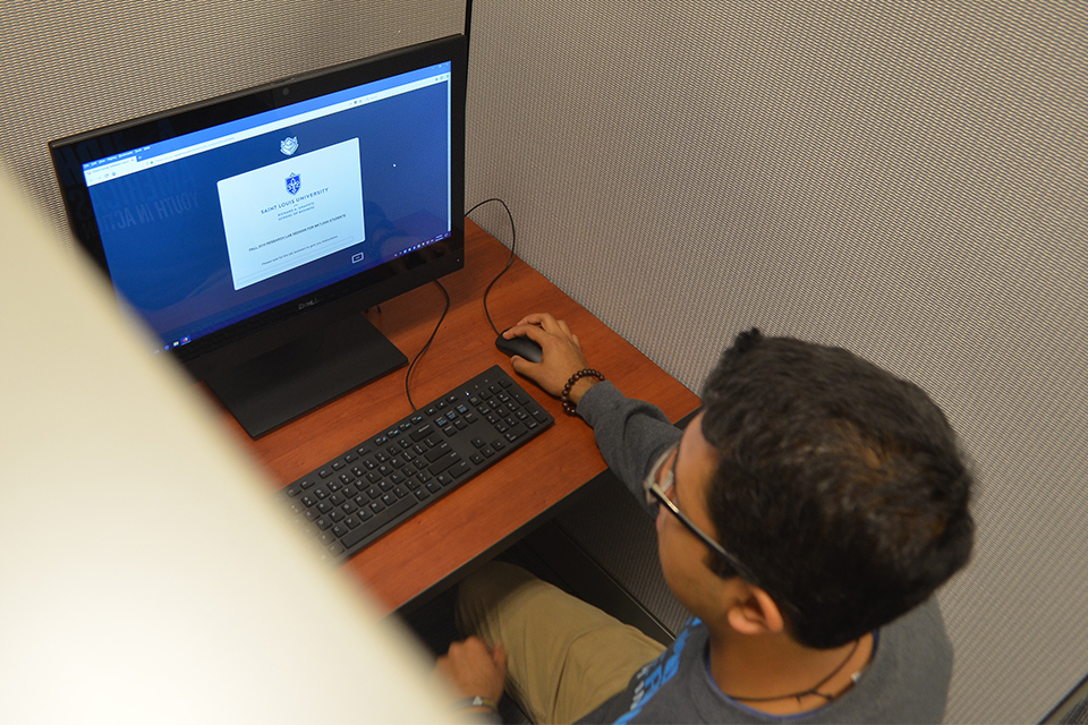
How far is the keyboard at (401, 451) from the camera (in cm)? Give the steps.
Endpoints: (311, 529), (532, 397)
True size: about 33.4 cm
Apparent size = sqrt((532 - 311)^2 + (529 - 397)^2) = 257 px
Focal length: about 790 px
Depth = focal length * true size / apparent size = 790 * 33.4 / 257 = 102.7 cm
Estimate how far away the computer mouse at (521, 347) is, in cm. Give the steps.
Endpoints: (495, 340), (542, 352)
True size: about 7.5 cm
Apparent size = sqrt((542 - 495)^2 + (352 - 340)^2) = 49 px
Depth = focal length * true size / apparent size = 790 * 7.5 / 49 = 120.9 cm
